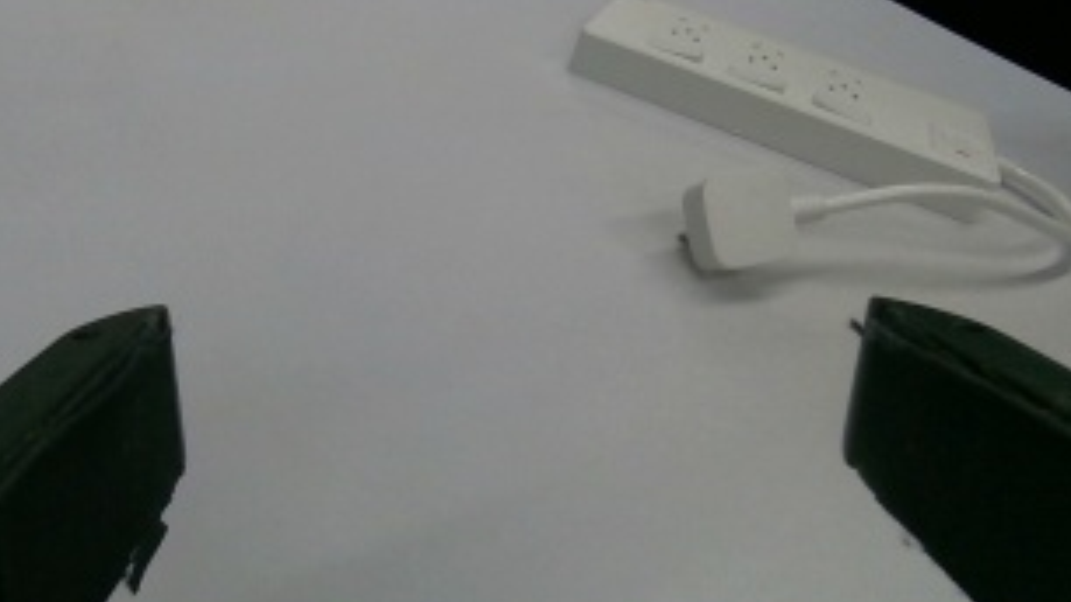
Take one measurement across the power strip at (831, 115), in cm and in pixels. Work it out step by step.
True span ≈ 21.1 cm
Endpoints: (585, 28), (1000, 175)
Apparent span = √((1000 − 585)² + (175 − 28)²) = 440 px
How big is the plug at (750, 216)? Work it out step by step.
True span ≈ 4.0 cm
Endpoints: (686, 231), (792, 207)
Apparent span = √((792 − 686)² + (231 − 207)²) = 109 px
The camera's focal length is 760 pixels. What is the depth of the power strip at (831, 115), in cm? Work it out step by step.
Depth = focal length × true span ÷ apparent span = 760 × 21.1 ÷ 440 = 36.4 cm
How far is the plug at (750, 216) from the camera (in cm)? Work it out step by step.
Depth = focal length × true span ÷ apparent span = 760 × 4.0 ÷ 109 = 27.9 cm
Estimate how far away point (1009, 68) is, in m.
0.55
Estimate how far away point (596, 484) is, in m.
0.21
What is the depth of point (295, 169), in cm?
30.1
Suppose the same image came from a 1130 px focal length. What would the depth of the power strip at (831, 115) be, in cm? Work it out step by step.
Depth = focal length × true span ÷ apparent span = 1130 × 21.1 ÷ 440 = 54.2 cm
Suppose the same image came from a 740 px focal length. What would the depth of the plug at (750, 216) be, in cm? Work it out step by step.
Depth = focal length × true span ÷ apparent span = 740 × 4.0 ÷ 109 = 27.2 cm
